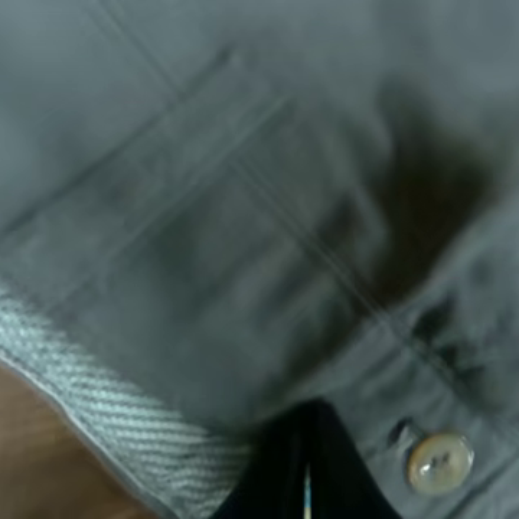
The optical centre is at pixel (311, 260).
Estimate the camera-relative 3D coordinates of the button. Units: inches. Axes: x forward, y left, z up. (4.2, -1.2, -1.8)
